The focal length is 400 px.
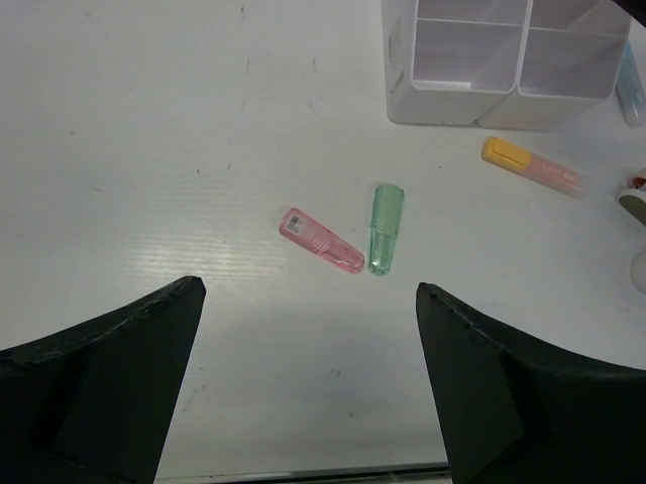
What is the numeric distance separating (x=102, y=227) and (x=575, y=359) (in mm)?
363

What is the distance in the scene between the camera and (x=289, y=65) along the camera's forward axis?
1.267 feet

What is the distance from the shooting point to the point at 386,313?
369 millimetres

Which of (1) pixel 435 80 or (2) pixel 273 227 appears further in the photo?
(1) pixel 435 80

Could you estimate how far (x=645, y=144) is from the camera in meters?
0.432

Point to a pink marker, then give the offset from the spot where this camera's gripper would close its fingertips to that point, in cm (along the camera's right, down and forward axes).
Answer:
(320,241), offset (0.4, -2.0, 20.6)

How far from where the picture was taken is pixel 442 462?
360mm

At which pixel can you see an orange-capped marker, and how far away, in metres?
[532, 166], 0.393 metres

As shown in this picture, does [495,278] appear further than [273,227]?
Yes

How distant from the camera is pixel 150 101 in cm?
36.3

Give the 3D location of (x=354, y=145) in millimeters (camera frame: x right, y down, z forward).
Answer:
(31, -97, 385)

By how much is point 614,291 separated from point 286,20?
0.433 meters

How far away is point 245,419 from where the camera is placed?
34.1cm

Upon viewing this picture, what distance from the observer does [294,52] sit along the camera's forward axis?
15.31 inches

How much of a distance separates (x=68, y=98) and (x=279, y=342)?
0.291 metres

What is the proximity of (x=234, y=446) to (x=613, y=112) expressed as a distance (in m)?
0.517

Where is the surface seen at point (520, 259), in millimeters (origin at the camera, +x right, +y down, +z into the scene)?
(197, 14, 394)

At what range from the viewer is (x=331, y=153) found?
0.381m

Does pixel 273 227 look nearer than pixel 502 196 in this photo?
Yes

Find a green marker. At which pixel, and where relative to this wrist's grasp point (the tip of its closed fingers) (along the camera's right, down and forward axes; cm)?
[386, 228], offset (6.4, -3.3, 21.8)
